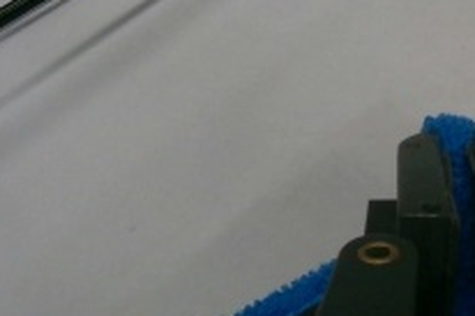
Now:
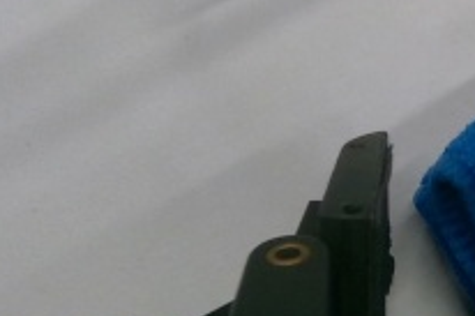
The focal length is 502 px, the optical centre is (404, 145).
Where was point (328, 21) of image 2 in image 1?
[102, 112]
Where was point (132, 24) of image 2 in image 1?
out of view
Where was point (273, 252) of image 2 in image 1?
on the gripper
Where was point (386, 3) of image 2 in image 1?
[162, 81]
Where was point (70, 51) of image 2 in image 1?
out of view
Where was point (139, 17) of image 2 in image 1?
out of view
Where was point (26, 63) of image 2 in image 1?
out of view
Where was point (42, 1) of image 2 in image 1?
out of view
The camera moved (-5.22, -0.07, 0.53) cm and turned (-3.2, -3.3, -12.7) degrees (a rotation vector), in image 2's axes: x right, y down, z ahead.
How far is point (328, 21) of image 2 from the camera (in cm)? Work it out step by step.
In image 1: (102, 112)
Lens distortion: small
With the camera's turn undone = (102, 112) rotated by (3.2, 3.3, 12.7) degrees = (155, 24)
Disparity in x = 155 - 328 = -173 px
Pixels from centre = 155 - 404 = -249 px
Depth = (focal length * move right - pixels from centre * move ahead) / disparity = (502 * (-5.22) - (-249) * 0.53) / (-173) = (-2620.44 - (-131.97)) / (-173) = -2488.47 / (-173) = 14.4 cm
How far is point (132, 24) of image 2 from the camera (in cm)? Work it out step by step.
In image 1: out of view, so can't triangulate
Depth by eye ~ 13.3 cm
